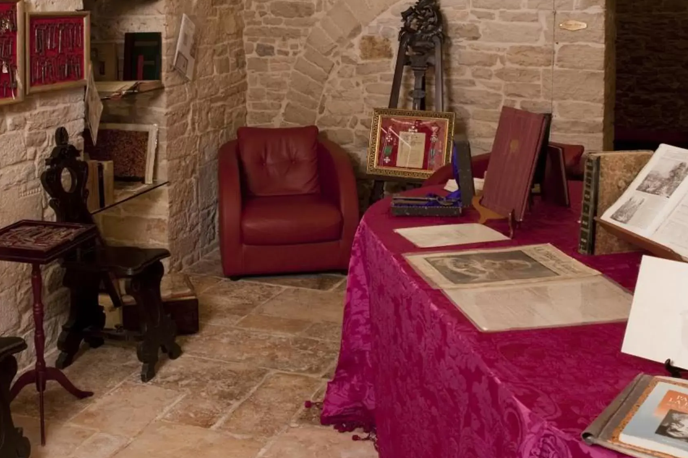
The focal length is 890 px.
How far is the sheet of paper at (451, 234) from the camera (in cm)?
304.1
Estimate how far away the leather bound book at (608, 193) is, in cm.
271.9
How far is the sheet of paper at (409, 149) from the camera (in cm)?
579.7
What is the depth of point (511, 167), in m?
3.109
